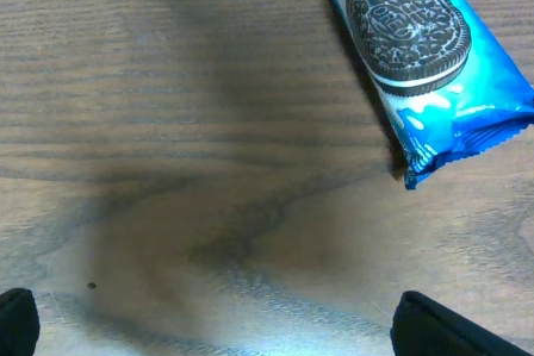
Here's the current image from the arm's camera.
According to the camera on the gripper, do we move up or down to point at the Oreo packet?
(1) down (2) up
2
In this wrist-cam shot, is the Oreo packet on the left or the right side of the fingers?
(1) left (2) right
2
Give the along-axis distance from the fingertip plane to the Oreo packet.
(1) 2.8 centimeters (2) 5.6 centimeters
2
